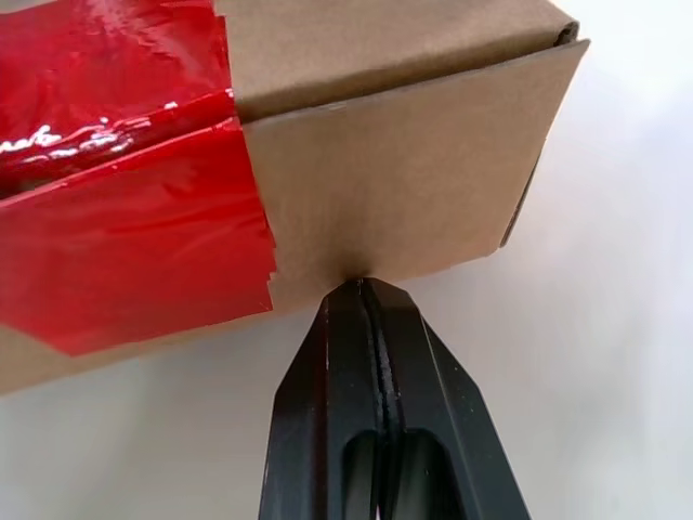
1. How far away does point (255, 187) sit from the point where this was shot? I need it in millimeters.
Maybe 63 millimeters.
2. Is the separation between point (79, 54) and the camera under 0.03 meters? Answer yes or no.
No.
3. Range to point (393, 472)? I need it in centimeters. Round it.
6 centimeters or so.
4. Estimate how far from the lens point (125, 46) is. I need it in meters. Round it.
0.07 meters from the camera.
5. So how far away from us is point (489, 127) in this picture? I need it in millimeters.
67 millimeters, roughly.
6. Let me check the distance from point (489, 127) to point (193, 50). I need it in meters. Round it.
Roughly 0.05 meters in a straight line.
